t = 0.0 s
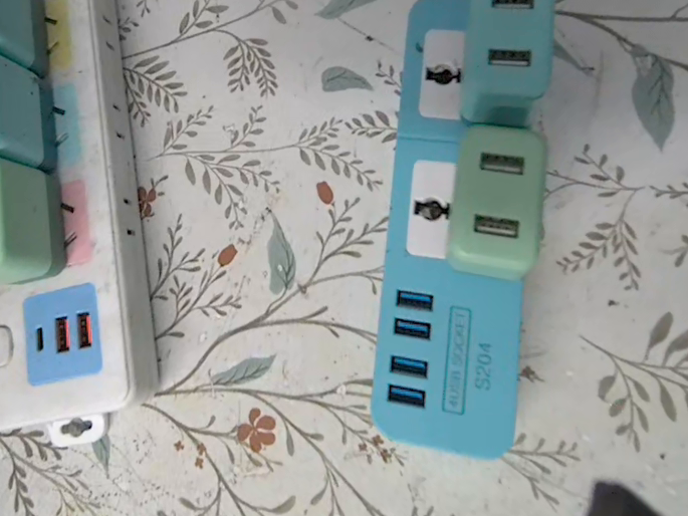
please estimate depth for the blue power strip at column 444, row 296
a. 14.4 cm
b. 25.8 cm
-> b.
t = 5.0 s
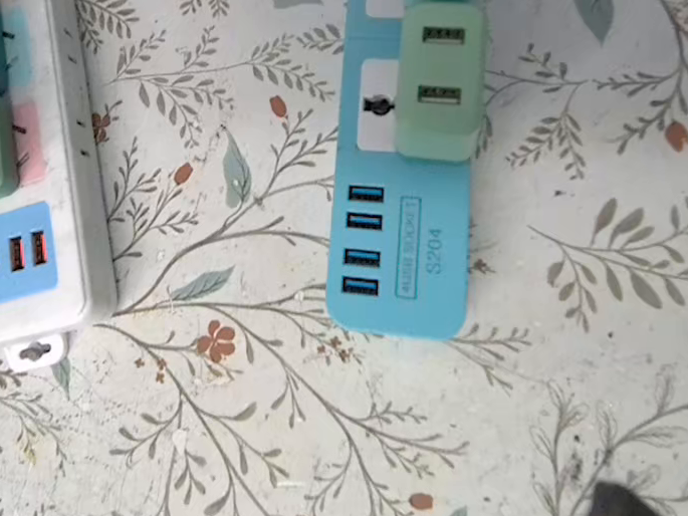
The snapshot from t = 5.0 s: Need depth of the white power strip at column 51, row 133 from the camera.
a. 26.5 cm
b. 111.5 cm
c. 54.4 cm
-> a.
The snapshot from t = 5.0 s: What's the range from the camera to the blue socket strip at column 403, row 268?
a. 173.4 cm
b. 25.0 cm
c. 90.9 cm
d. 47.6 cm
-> b.
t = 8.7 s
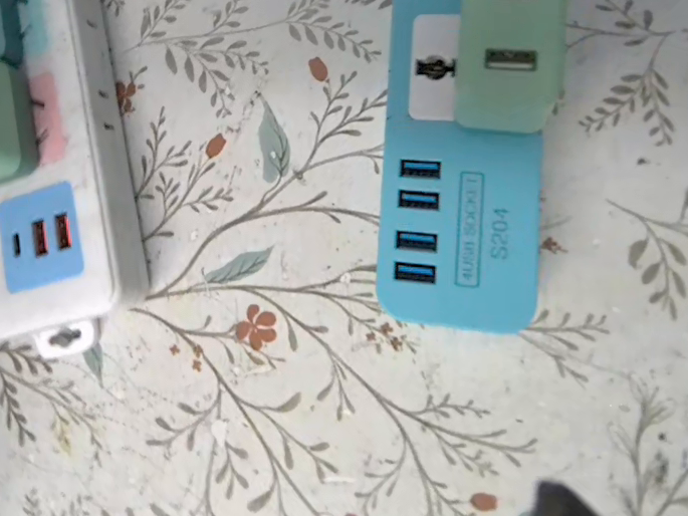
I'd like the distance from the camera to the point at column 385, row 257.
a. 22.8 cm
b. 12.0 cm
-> a.
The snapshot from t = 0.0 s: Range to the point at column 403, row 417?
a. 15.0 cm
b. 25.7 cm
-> b.
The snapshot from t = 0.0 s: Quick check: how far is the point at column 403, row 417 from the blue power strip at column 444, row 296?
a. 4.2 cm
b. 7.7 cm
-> a.
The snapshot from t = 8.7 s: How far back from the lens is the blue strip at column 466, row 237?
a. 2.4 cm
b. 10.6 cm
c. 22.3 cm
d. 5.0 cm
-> c.
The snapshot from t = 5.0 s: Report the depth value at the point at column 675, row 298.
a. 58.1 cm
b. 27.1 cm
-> b.
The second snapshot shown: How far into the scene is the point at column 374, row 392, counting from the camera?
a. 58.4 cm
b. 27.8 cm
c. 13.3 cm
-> b.
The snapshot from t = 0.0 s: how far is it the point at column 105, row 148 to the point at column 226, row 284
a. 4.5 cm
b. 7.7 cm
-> b.
